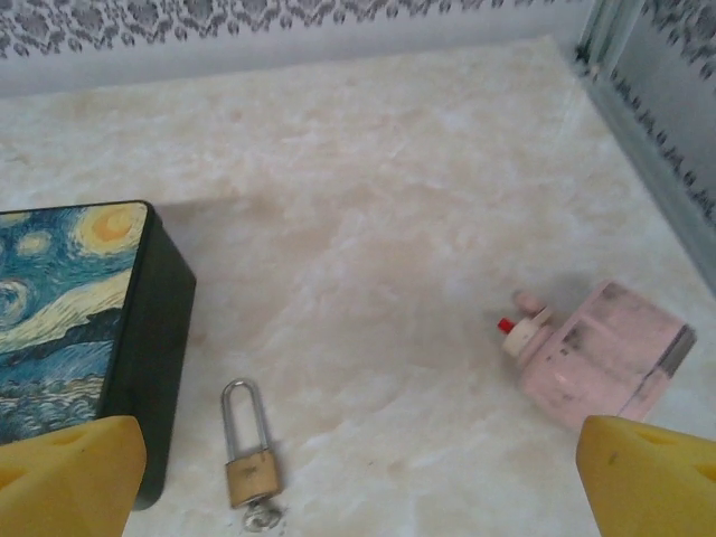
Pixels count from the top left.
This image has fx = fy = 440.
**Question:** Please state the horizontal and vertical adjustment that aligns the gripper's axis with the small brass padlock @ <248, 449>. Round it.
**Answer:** The sideways and vertical offset from the gripper's axis to the small brass padlock @ <248, 449> is 0.07 meters left and 0.15 meters down.

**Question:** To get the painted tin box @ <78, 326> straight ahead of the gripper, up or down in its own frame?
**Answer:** For pointing at the painted tin box @ <78, 326>, the required vertical shift in the gripper frame is down.

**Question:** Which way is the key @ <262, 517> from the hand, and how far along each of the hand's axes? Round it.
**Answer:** Relative to the jaws and in their own frame, the key @ <262, 517> is 0.06 meters left, 0.17 meters down and 0.10 meters forward.

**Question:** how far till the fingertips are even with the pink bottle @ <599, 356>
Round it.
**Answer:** Measured along the approach axis, the fingertips are short of the pink bottle @ <599, 356> by 0.13 meters.

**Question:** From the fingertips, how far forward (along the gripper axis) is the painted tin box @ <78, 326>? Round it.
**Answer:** The fingertips would draw level with the painted tin box @ <78, 326> after a forward move of 0.13 meters.

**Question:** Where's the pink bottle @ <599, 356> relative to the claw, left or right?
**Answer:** To bring the tool in line with the pink bottle @ <599, 356>, nudge it right.

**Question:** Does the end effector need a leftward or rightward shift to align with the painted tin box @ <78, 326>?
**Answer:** The painted tin box @ <78, 326> lies to the gripper's left.

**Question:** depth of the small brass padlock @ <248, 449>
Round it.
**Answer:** The depth of the small brass padlock @ <248, 449> is 0.28 meters.

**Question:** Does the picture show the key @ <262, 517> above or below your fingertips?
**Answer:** The key @ <262, 517> appears below the fingertips in the picture.

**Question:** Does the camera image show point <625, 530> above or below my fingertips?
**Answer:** In the camera image, point <625, 530> is below the fingertips.

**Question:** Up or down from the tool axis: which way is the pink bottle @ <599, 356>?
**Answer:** To aim directly at the pink bottle @ <599, 356>, the end effector must shift, in its own frame, down.

